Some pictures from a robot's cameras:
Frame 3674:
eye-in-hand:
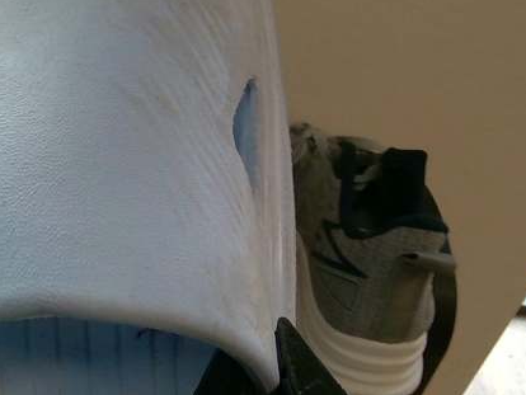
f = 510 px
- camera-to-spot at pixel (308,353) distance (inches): 3.2
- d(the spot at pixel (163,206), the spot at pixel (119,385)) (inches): 3.0
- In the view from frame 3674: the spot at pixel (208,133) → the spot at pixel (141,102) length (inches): 0.5
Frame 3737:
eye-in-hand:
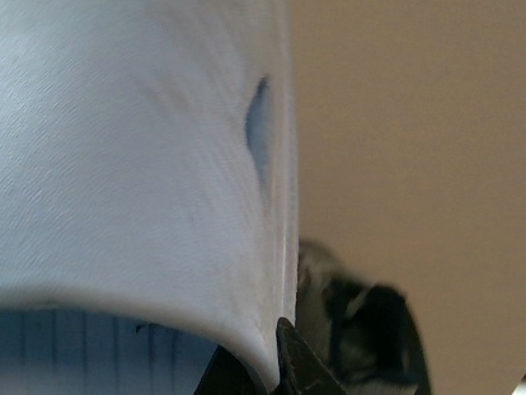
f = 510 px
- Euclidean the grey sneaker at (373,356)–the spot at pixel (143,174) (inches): 14.2
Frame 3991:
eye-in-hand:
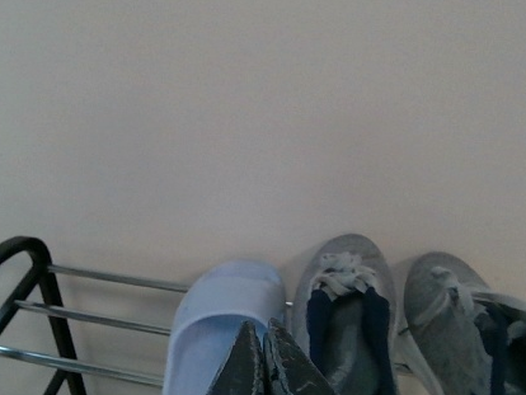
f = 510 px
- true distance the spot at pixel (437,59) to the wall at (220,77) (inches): 6.8
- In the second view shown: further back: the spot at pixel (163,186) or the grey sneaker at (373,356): grey sneaker at (373,356)
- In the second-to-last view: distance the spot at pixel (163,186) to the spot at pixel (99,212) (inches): 0.4
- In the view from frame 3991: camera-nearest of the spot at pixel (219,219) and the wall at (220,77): wall at (220,77)
